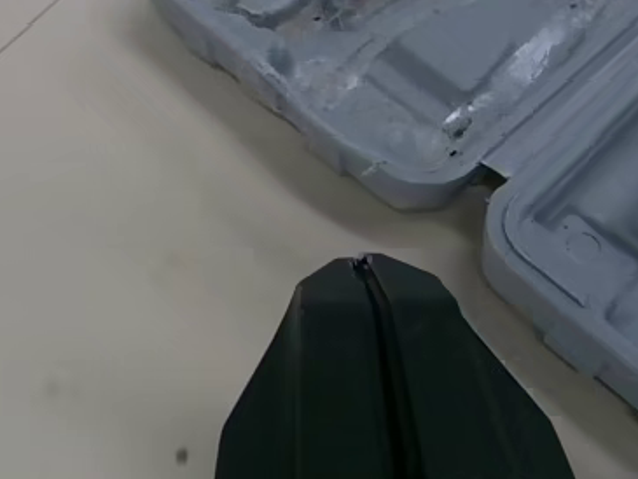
how far past pixel (537, 128) is pixel (488, 18), depth-wise
A: 0.018 meters
B: 0.025 meters
C: 0.036 meters
Answer:
C
Give the depth of pixel (131, 95) relative to the camera.
A: 0.202 meters
B: 0.064 meters
C: 0.357 meters
D: 0.114 meters
Answer:
A
I'd like the distance from the camera to pixel (507, 51).
A: 0.517 meters
B: 0.127 meters
C: 0.202 meters
D: 0.324 meters
Answer:
C
Compute the depth of pixel (317, 245) in camera coordinates.
A: 0.700 meters
B: 0.349 meters
C: 0.174 meters
Answer:
C
the depth at pixel (376, 208)?
A: 0.314 meters
B: 0.180 meters
Answer:
B
What distance is there between pixel (317, 245) and pixel (602, 228)?
A: 0.069 meters
B: 0.041 meters
Answer:
A
If I drew a straight line from pixel (131, 95) to pixel (537, 128), how long would it be?
A: 0.115 meters
B: 0.175 meters
Answer:
A
